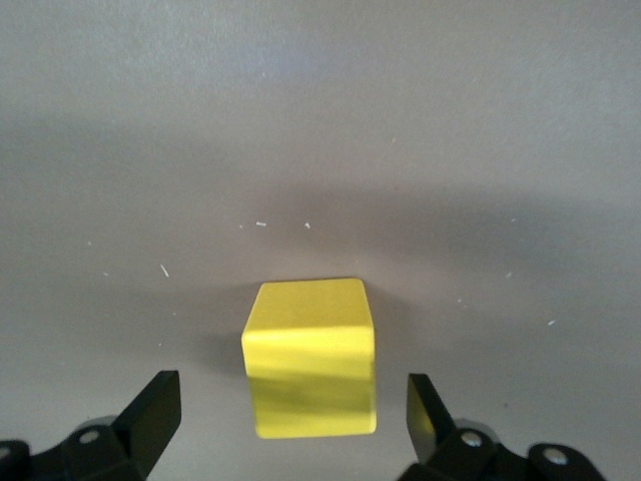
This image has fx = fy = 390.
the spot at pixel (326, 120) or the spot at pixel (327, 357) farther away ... The spot at pixel (326, 120).
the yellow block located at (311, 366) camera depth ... 0.143 m.
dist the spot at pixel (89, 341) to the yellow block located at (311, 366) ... 0.132 m.
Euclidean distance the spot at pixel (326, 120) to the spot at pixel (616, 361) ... 0.189 m.
